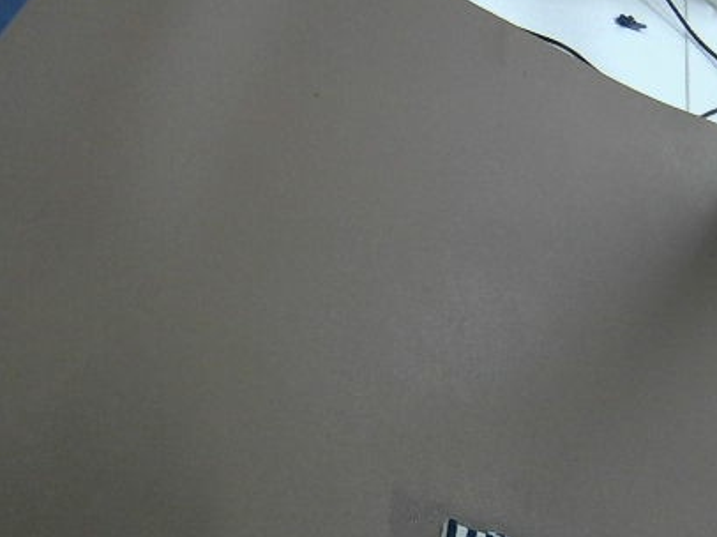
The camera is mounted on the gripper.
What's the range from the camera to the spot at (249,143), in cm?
33 cm.
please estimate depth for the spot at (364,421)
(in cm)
28 cm.
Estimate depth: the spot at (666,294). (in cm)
38 cm.
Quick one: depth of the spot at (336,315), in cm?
30 cm.
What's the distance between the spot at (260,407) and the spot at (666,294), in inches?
8 in.
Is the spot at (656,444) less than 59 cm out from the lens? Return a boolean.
True
